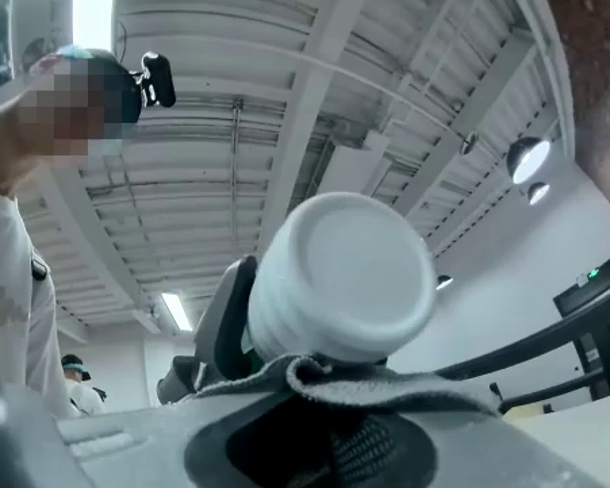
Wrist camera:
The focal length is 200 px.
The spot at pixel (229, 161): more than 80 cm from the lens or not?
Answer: yes
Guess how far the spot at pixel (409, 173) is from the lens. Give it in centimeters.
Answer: 263.1 cm from the camera.
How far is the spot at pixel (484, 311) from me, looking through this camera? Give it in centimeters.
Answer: 415.7 cm.
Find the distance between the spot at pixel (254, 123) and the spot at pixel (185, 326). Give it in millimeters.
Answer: The distance is about 2861 mm.
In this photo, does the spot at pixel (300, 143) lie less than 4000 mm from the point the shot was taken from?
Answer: yes
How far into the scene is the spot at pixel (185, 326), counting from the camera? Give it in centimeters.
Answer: Looks like 273.7 cm.
